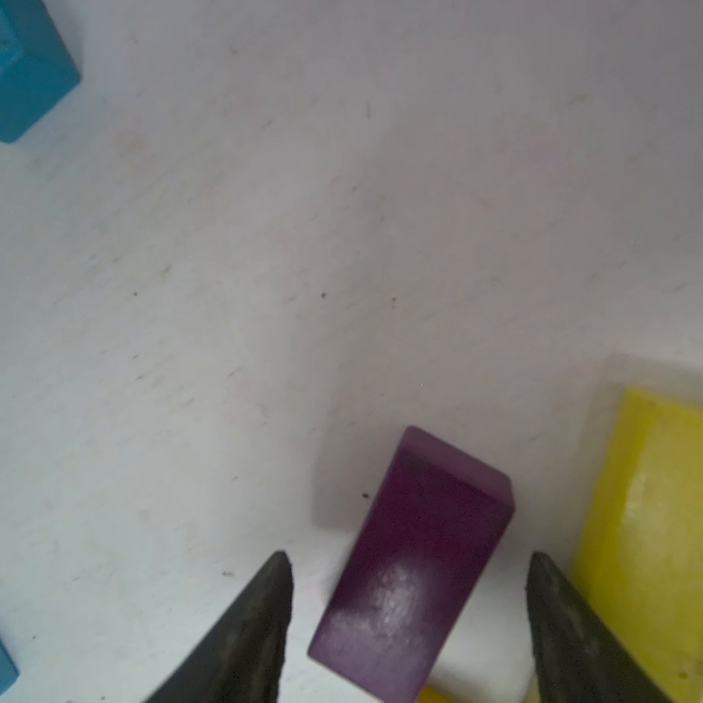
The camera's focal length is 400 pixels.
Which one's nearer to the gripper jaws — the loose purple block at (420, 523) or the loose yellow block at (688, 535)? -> The loose purple block.
